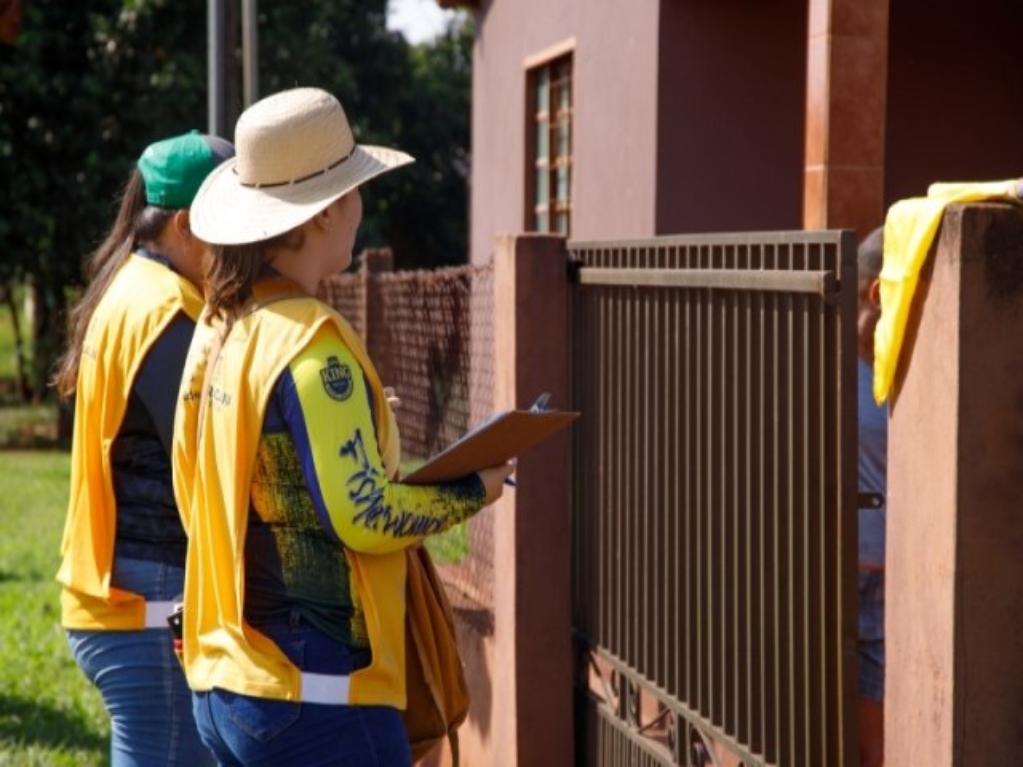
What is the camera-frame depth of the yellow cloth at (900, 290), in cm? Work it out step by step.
Opposite edges: (1022, 177), (872, 395)
True size across the line of sight ~ 43.5 cm
Size in the image = sqrt((1022 - 872)**2 + (395 - 177)**2) = 265 px
Focal length ~ 1760 px
Depth = focal length * true size / size in the image = 1760 * 43.5 / 265 = 288.9 cm
